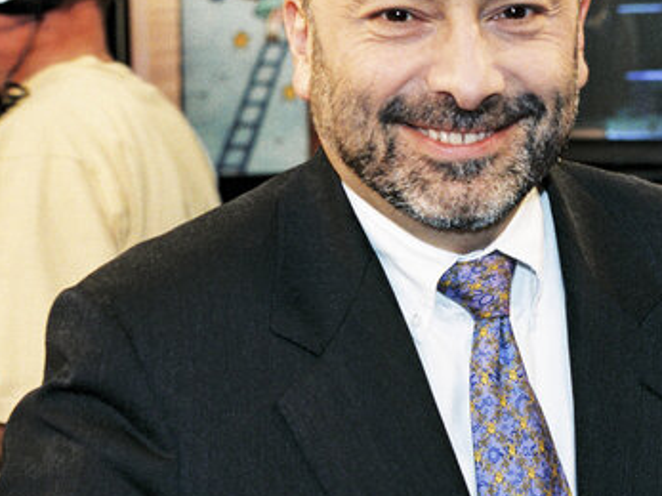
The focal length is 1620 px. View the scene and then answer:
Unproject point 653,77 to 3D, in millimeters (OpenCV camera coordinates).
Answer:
(731, -387, 3653)

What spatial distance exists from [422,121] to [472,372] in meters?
0.21

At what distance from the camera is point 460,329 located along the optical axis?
1323 millimetres

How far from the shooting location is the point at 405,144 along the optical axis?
49.8 inches

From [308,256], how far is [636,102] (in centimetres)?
250

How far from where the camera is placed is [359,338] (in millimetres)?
1254

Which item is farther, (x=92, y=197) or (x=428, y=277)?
(x=92, y=197)

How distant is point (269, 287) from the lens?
1266mm

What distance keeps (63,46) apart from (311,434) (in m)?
1.19

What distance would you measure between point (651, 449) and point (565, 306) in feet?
0.49

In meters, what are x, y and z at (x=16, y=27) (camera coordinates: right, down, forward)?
(-0.43, -0.30, 2.24)

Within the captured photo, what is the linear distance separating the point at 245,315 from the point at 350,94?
19 centimetres

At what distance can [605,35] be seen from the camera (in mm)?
3652

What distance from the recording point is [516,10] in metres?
1.25

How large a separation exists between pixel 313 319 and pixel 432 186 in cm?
14

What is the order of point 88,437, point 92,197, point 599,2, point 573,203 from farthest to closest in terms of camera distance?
1. point 599,2
2. point 92,197
3. point 573,203
4. point 88,437

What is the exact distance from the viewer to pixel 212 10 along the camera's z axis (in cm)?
389

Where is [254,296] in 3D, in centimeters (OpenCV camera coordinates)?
(-6, 4, 126)

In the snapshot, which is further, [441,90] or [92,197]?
[92,197]

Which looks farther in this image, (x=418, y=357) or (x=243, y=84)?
(x=243, y=84)

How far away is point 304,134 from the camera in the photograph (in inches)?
155

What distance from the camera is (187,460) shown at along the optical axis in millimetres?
1184

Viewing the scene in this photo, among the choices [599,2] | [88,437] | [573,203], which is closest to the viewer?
[88,437]
